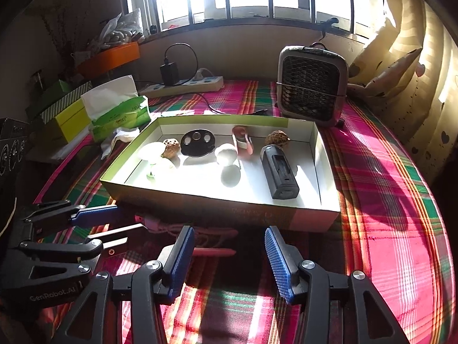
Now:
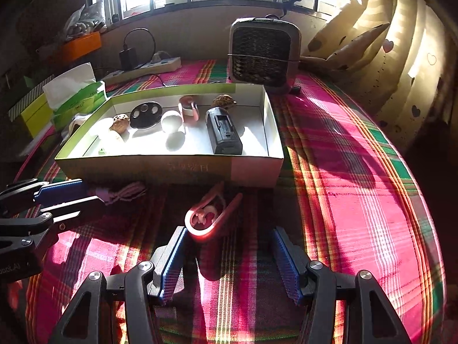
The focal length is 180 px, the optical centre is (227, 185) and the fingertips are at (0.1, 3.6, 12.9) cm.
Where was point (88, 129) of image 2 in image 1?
[134, 150]
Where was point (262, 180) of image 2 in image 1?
[316, 227]
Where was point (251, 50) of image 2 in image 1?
[301, 81]
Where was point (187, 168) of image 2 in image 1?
[251, 213]
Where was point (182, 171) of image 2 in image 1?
[244, 214]
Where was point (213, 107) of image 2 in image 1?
[268, 143]
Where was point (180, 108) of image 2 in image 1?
[234, 140]
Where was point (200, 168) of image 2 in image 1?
[264, 214]
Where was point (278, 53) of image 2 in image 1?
[326, 86]
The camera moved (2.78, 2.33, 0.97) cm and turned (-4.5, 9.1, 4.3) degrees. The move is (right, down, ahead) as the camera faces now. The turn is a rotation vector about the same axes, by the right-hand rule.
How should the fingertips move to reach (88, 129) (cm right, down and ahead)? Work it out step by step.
In image 1: (134, 150)
Lens distortion: too large to triangulate
Depth by eye ~ 18.4 cm
Right of the camera ~ -19.4 cm
Down from the camera ~ -7.7 cm
From the fingertips = (right, down, depth) - fingertips = (-19.4, -7.7, 18.4) - (0.1, 3.6, 12.9) = (-19.5, -11.3, 5.5) cm
Between the fingers? no
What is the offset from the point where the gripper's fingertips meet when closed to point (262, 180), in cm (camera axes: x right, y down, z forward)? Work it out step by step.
In image 1: (316, 227)
Lens distortion: too large to triangulate
Depth by eye ~ 14.2 cm
Right of the camera = (x - centre x) * depth / focal length = (262 - 227) * 14.2 / 180 = 2.8 cm
Down from the camera = (y - centre y) * depth / focal length = (180 - 185) * 14.2 / 180 = -0.4 cm
From the fingertips = (right, down, depth) - fingertips = (2.8, -0.4, 14.2) - (0.1, 3.6, 12.9) = (2.7, -4.0, 1.3) cm
Between the fingers? no
